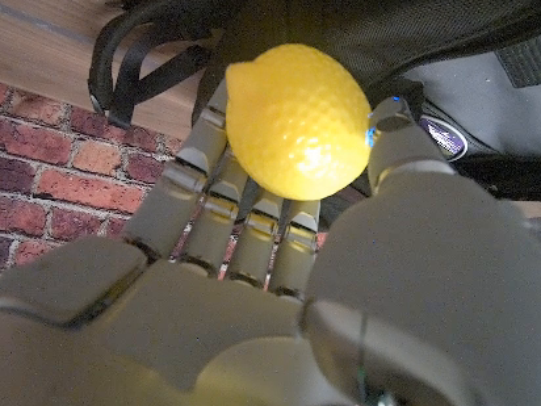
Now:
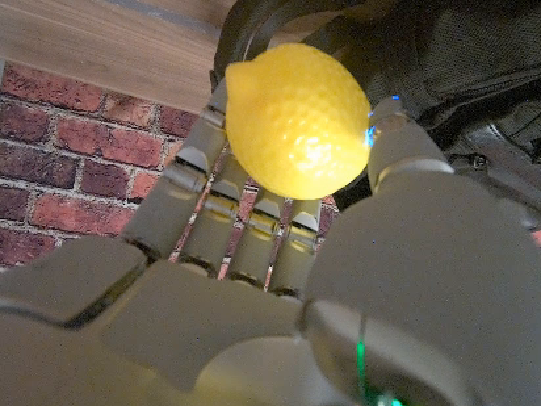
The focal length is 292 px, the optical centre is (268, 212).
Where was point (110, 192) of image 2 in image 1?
[14, 187]
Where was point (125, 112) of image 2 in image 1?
[32, 109]
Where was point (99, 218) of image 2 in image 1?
[0, 212]
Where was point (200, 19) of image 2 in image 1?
[84, 34]
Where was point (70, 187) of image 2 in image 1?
out of view
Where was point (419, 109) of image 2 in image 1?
hidden
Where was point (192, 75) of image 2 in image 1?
hidden
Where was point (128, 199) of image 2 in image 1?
[33, 193]
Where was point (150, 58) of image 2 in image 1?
[48, 62]
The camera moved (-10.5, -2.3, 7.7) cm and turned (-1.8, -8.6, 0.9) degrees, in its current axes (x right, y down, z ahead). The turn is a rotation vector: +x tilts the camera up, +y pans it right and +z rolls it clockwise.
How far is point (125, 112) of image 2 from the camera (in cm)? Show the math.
Match in image 1: (32, 109)
Lens distortion: small, but non-square pixels can throw off triangulation
Depth by eye ~ 56.2 cm
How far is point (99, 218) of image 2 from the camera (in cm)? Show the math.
Match in image 1: (0, 212)
Lens distortion: small
Corrected for the turn = (0, 212) rotated by (1.8, 8.6, -0.9) degrees = (71, 207)
Disparity in x = 71 - 99 = -28 px
Pixels from centre = 71 - 268 = -197 px
Depth = (focal length * move right - pixels from centre * move ahead) / disparity = (292 * (-10.5) - (-197) * 7.7) / (-28) = (-3066 - (-1516.9)) / (-28) = -1549.1 / (-28) = 55.3 cm
